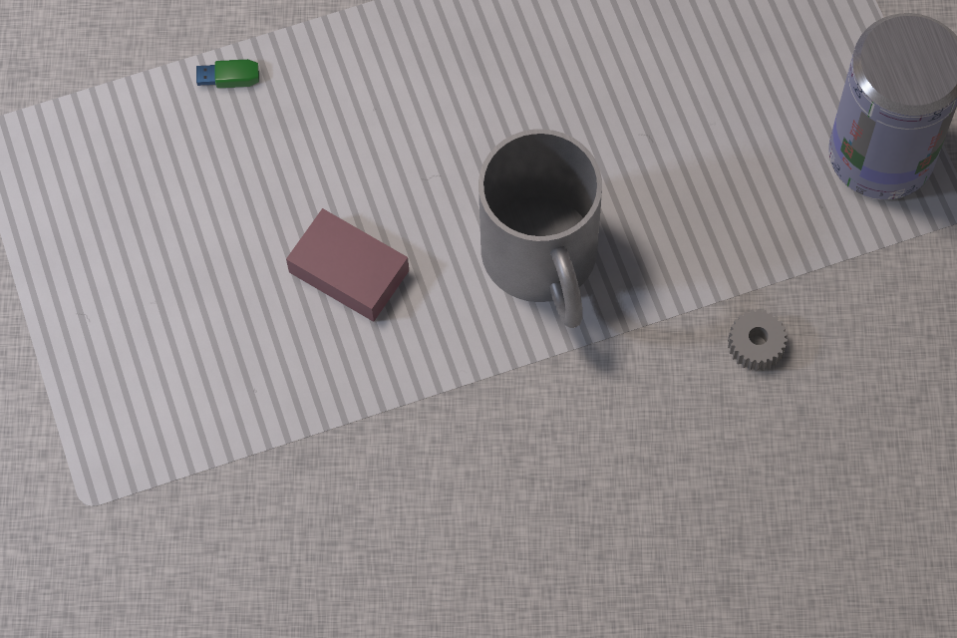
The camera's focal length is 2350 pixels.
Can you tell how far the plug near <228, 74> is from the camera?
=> 147cm
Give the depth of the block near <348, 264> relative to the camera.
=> 141cm
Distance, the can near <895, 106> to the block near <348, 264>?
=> 34cm
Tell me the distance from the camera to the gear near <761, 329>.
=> 140cm
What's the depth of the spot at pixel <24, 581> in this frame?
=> 136cm
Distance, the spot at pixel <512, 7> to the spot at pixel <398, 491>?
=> 33cm
